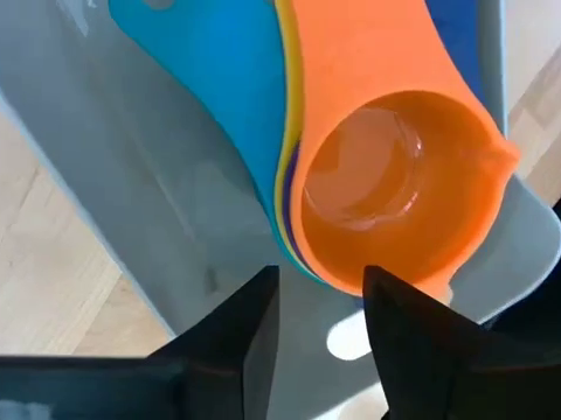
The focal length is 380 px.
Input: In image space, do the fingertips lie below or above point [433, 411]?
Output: above
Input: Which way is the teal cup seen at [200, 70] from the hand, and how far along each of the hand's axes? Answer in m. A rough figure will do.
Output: 0.03 to the left, 0.06 up, 0.01 forward
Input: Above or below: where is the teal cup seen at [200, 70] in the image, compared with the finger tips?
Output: above
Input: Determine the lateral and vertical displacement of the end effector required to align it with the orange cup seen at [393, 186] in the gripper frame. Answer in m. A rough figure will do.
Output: 0.03 to the right, 0.02 up
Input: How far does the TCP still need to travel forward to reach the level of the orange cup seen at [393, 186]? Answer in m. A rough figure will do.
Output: 0.05
